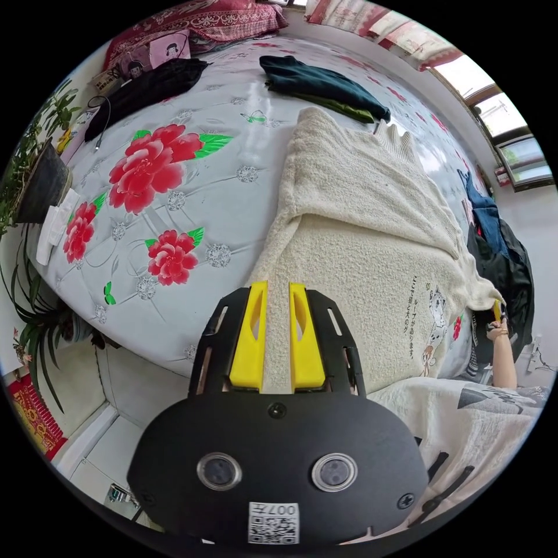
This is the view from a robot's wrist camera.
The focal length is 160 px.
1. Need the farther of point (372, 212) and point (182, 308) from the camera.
point (372, 212)
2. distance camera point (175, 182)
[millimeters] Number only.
183
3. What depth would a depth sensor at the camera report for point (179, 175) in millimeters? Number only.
184
